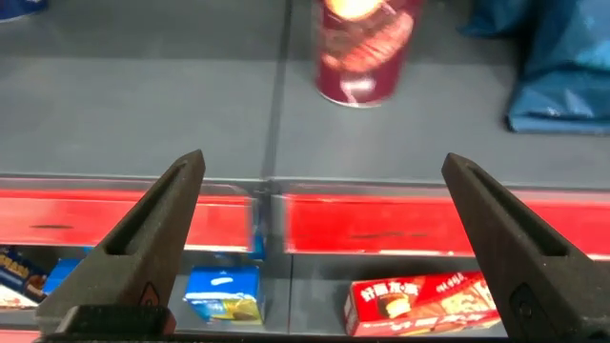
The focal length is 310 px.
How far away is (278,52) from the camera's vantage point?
296 mm

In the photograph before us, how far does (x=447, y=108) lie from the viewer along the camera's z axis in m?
0.248

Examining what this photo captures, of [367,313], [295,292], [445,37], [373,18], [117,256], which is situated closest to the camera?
[117,256]

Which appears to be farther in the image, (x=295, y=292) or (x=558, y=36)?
(x=295, y=292)

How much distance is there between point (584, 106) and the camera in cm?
21.3

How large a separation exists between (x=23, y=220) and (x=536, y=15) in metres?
0.444

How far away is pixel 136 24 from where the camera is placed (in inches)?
12.94

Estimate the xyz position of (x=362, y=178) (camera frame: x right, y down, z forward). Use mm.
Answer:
(39, 5, 204)

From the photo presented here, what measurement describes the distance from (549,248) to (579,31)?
0.700 ft

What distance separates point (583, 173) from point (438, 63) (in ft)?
0.472

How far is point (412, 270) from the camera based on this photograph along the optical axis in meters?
0.584

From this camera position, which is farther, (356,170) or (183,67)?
(183,67)

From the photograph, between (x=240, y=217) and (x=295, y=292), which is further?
(x=295, y=292)

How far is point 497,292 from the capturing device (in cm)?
8.9

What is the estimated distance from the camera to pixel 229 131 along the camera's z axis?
0.760 feet

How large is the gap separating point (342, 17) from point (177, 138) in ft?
0.465

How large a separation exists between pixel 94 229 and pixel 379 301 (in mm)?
389

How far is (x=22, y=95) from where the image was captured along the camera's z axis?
0.255 m

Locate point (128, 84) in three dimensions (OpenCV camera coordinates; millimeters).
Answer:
(-149, -74, 266)

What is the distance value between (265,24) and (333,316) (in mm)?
480

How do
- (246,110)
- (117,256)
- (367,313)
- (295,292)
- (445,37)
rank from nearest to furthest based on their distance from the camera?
(117,256), (246,110), (445,37), (367,313), (295,292)

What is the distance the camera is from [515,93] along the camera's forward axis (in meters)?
0.243

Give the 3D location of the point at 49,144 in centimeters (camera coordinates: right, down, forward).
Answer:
(-18.2, -1.9, 22.3)
